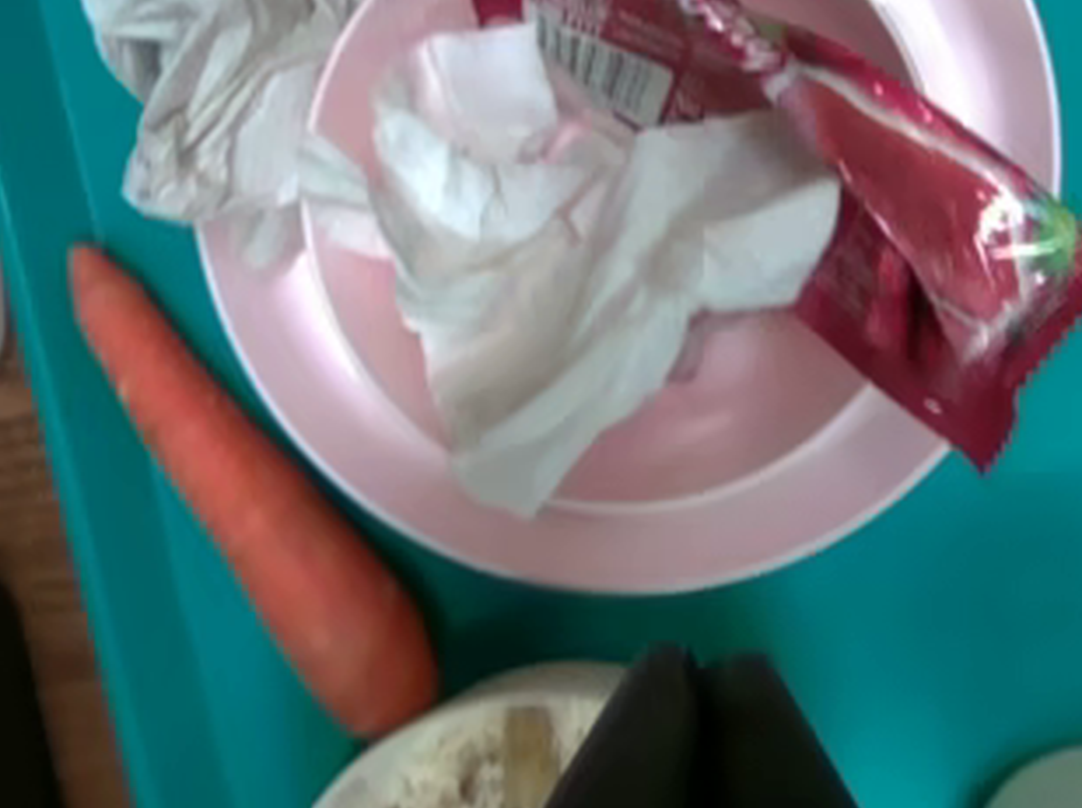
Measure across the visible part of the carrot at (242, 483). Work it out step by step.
Actual size: about 2.2 cm
Opposite edges: (198, 513), (285, 454)
Size in the image = sqrt((285 - 198)^2 + (513 - 454)^2) = 105 px
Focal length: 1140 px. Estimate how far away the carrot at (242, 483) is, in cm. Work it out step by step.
Depth = focal length * actual size / size in the image = 1140 * 2.2 / 105 = 23.9 cm
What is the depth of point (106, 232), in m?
0.267
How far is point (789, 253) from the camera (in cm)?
18.5
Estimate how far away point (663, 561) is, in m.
0.249
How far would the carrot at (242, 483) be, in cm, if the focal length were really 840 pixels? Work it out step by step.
Depth = focal length * actual size / size in the image = 840 * 2.2 / 105 = 17.6 cm
